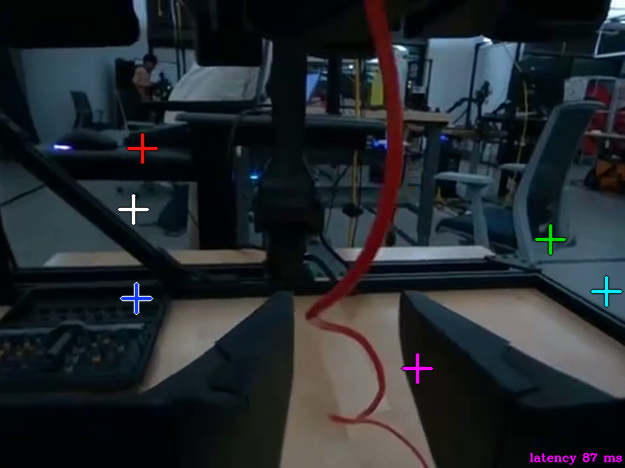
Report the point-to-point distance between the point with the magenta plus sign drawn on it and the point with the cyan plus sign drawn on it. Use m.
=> 3.223 m.
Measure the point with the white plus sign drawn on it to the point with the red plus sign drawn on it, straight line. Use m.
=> 2.910 m.
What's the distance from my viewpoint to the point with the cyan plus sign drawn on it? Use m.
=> 2.703 m.
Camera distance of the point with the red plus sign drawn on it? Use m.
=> 0.931 m.
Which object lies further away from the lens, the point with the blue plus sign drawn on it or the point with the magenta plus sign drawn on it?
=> The point with the blue plus sign drawn on it.
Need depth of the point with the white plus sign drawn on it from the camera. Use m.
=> 3.599 m.
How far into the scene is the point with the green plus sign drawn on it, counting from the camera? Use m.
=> 1.972 m.
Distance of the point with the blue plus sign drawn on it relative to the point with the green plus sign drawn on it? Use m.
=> 1.971 m.
